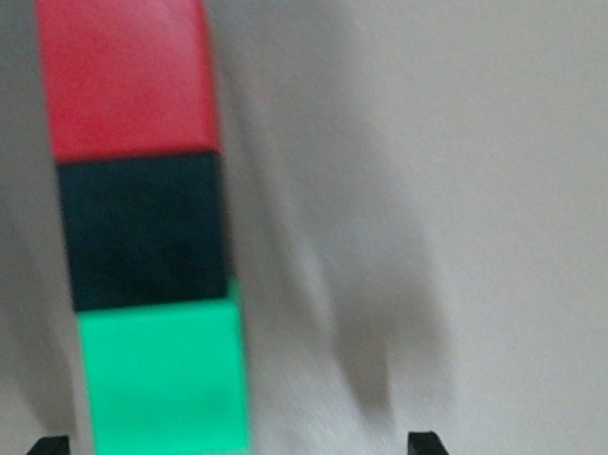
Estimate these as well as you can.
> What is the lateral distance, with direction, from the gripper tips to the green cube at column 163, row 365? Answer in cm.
Left by 1.4cm.
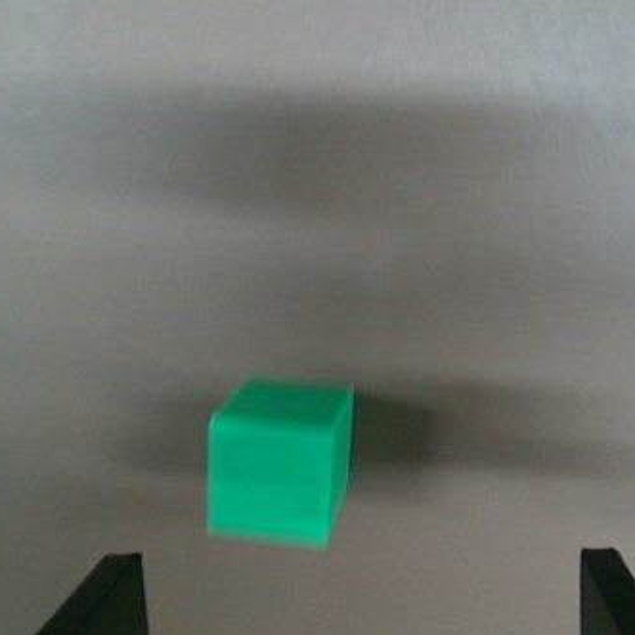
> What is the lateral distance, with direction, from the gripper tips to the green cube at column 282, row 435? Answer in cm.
Left by 2.4cm.
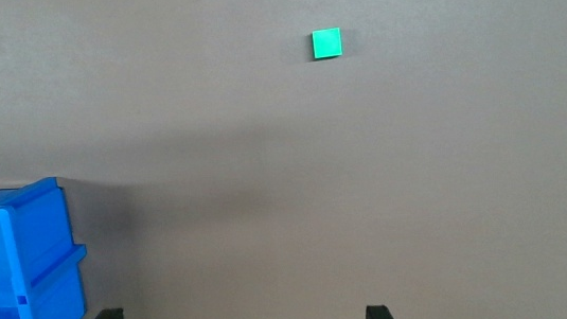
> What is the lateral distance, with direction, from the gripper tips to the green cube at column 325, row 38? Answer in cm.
Right by 8.5cm.
